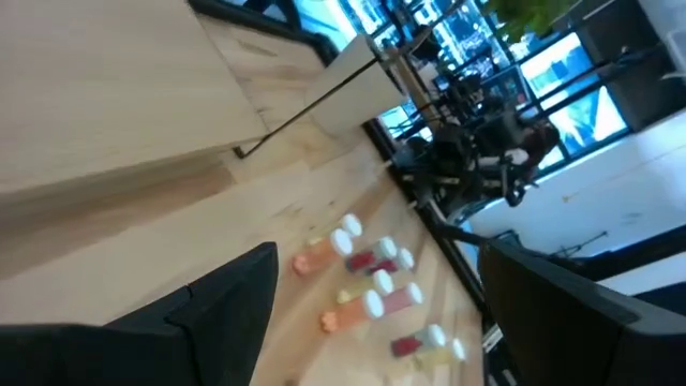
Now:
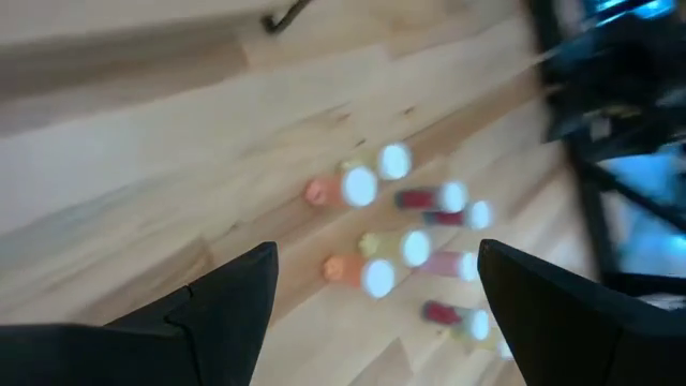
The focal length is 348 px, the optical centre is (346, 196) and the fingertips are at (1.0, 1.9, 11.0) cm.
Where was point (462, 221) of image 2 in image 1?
[396, 266]
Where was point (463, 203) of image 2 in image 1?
[396, 250]
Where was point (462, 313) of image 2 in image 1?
[420, 336]
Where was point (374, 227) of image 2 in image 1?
[342, 286]
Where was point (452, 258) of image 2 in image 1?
[403, 291]
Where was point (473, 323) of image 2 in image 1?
[431, 336]
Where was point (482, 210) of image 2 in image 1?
[407, 254]
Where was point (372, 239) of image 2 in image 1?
[344, 293]
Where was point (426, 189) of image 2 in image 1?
[366, 249]
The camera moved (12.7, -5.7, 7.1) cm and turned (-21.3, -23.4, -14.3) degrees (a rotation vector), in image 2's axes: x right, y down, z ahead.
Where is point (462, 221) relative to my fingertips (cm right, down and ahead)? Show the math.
Same point in image 1: (396, 266)
Lens distortion: small
Corrected for the turn = (396, 266) rotated by (21.3, 23.4, 14.3) degrees = (552, 167)
Disparity in x = 552 − 462 = 90 px
Pixels from centre = 552 − 346 = 206 px
Depth = (focal length × move right − pixels from centre × move ahead) ÷ disparity = (348 × 12.7 − 206 × 7.1) ÷ 90 = (4419.6 − 1462.6) ÷ 90 = 2957 ÷ 90 = 32.9 cm
Right of the camera = (x − centre x) × depth ÷ focal length = (462 − 346) × 32.9 ÷ 348 = 11.0 cm
Down from the camera = (y − centre y) × depth ÷ focal length = (221 − 196) × 32.9 ÷ 348 = 2.4 cm
Offset = (right, down, depth) − fingertips = (11.0, 2.4, 32.9) − (1.0, 1.9, 11.0) = (10.0, 0.5, 21.9) cm
If I closed now, would that point be between the fingertips? no
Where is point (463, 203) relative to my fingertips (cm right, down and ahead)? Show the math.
Same point in image 1: (396, 250)
Lens distortion: small
Corrected for the turn = (396, 250) rotated by (21.3, 23.4, 14.3) degrees = (560, 150)
Disparity in x = 560 − 463 = 97 px
Pixels from centre = 560 − 346 = 214 px
Depth = (focal length × move right − pixels from centre × move ahead) ÷ disparity = (348 × 12.7 − 214 × 7.1) ÷ 97 = (4419.6 − 1519.4) ÷ 97 = 2900.2 ÷ 97 = 29.9 cm
Right of the camera = (x − centre x) × depth ÷ focal length = (463 − 346) × 29.9 ÷ 348 = 10.1 cm
Down from the camera = (y − centre y) × depth ÷ focal length = (203 − 196) × 29.9 ÷ 348 = 0.6 cm
Offset = (right, down, depth) − fingertips = (10.1, 0.6, 29.9) − (1.0, 1.9, 11.0) = (9.1, -1.3, 18.9) cm
If I closed now, would that point be between the fingertips? no
